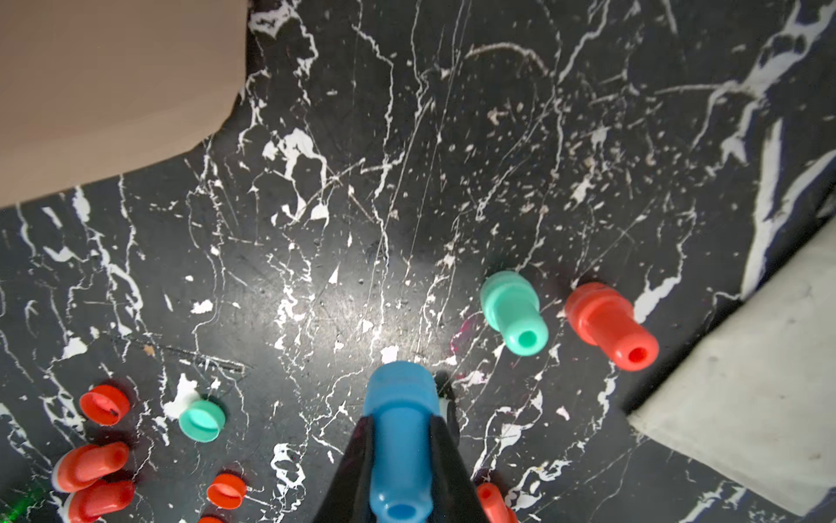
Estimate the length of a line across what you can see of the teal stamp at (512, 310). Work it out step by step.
Real size ≈ 3.9 cm
Endpoints: (498, 272), (530, 355)
Size in pixels = √((530 − 498)² + (355 − 272)²) = 89 px
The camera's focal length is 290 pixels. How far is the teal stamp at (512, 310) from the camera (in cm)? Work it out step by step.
Distance = focal length × real size ÷ size in pixels = 290 × 3.9 ÷ 89 = 12.7 cm
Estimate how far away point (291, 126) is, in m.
0.133
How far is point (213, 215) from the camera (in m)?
0.149
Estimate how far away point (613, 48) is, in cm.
11.6
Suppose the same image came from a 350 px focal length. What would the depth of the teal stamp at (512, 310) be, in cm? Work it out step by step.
Distance = focal length × real size ÷ size in pixels = 350 × 3.9 ÷ 89 = 15.3 cm
